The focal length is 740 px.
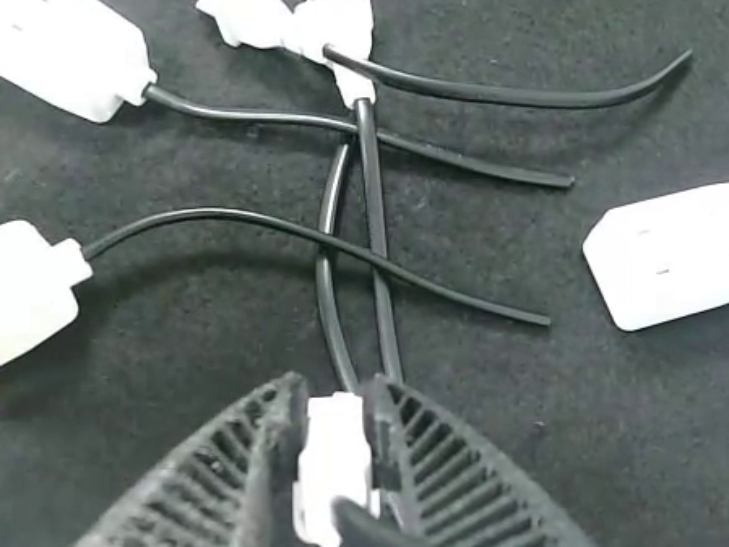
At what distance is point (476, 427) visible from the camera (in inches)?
7.46

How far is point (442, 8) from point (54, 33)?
0.388ft

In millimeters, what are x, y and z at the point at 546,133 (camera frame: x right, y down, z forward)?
(55, -42, 224)

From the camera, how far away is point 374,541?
0.315 ft

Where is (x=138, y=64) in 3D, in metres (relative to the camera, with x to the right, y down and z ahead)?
(-0.066, -0.061, 0.222)

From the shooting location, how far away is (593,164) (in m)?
0.220

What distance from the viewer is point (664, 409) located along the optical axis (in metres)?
0.190

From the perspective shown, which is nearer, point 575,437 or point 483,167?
point 575,437

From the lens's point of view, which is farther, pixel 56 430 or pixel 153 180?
pixel 153 180

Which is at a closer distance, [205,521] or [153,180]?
[205,521]

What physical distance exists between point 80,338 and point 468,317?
0.346ft

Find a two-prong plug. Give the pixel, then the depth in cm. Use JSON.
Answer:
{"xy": [333, 468], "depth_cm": 11.6}

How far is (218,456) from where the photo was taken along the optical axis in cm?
10.7

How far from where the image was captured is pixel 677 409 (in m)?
0.190

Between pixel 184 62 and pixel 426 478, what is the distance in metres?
0.176

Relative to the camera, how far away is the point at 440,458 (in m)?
0.109

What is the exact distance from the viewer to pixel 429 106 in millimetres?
229

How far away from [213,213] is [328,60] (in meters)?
0.058
